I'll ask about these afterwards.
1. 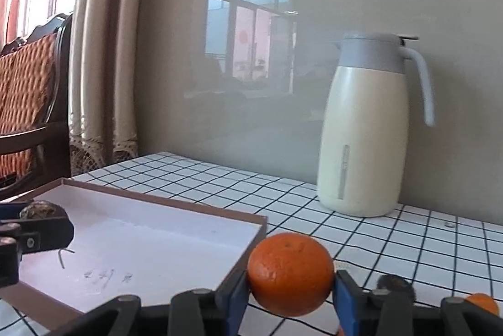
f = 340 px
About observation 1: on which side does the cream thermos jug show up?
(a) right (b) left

(a)

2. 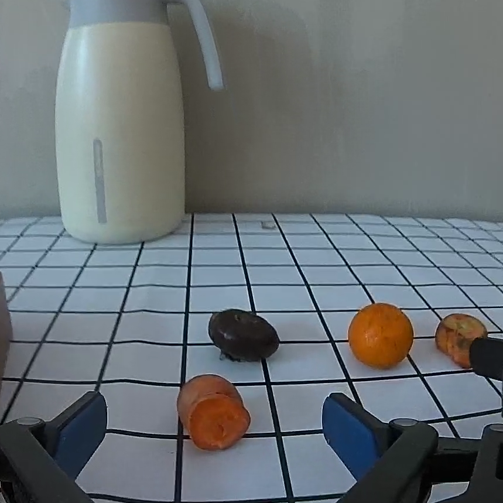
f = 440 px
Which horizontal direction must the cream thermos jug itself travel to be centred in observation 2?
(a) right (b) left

(a)

